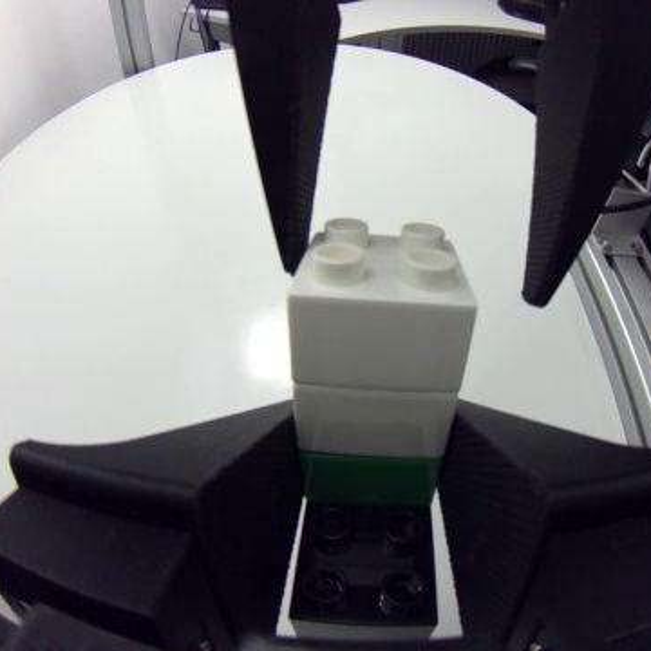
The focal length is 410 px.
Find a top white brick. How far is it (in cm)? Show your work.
Location: (380, 299)
Edge pixels: (288, 300), (474, 310)
Size in the image = √((474 - 288)² + (310 - 300)²) = 186 px
True size ≈ 3.2 cm
Distance = focal length × true size / size in the image = 410 × 3.2 / 186 = 7.1 cm
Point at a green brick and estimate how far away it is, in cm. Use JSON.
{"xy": [357, 480], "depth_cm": 8.7}
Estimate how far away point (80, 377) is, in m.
0.267
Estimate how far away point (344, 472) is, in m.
0.087
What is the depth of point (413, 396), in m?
0.076
